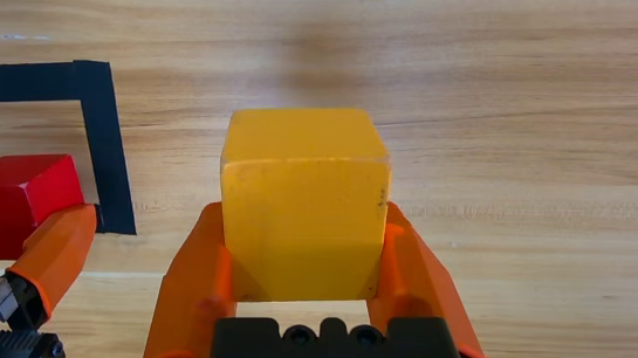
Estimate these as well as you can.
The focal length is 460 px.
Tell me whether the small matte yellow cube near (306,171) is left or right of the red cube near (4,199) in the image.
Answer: right
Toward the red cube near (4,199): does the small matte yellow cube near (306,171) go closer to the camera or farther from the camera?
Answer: farther
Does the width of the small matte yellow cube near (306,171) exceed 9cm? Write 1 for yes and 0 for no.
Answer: 0
